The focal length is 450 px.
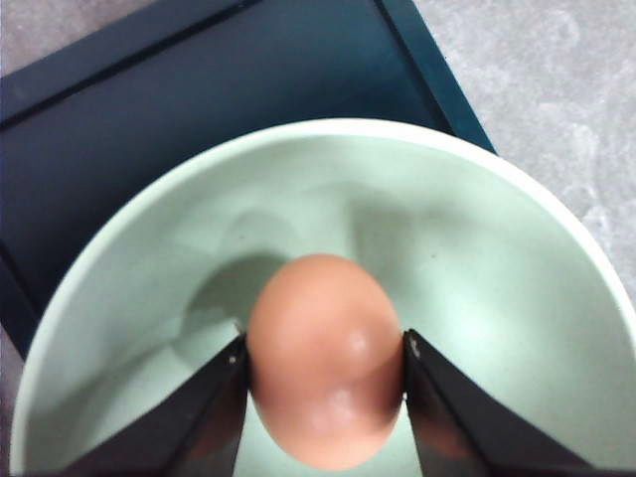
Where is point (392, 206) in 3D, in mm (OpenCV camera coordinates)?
(17, -9, 128)

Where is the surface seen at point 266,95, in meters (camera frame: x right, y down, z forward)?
(-0.021, -0.047, 0.149)

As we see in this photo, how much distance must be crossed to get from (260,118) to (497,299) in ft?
0.304

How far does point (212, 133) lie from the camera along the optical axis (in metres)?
0.147

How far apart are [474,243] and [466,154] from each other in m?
0.034

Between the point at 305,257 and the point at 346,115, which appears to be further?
the point at 346,115

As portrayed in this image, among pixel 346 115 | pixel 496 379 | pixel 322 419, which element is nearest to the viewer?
pixel 322 419

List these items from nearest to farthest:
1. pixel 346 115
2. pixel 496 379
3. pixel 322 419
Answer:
pixel 322 419 < pixel 496 379 < pixel 346 115

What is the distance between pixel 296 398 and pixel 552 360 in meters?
0.067

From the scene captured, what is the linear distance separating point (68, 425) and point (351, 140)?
8.9 cm

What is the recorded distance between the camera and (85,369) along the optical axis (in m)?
0.103

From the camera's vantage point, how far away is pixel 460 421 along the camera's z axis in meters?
0.082

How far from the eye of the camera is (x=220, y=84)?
148 millimetres

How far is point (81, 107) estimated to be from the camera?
14.2 centimetres

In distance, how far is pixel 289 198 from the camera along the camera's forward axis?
124 mm

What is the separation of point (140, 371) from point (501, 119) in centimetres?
14.3

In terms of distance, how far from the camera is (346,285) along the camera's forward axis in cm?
11.0

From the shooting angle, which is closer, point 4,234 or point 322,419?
point 322,419

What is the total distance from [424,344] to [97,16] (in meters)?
0.144

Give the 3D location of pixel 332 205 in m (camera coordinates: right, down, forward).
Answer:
(0.000, -0.010, 0.131)

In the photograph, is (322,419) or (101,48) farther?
(101,48)

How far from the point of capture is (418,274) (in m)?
0.144

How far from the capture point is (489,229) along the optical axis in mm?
114
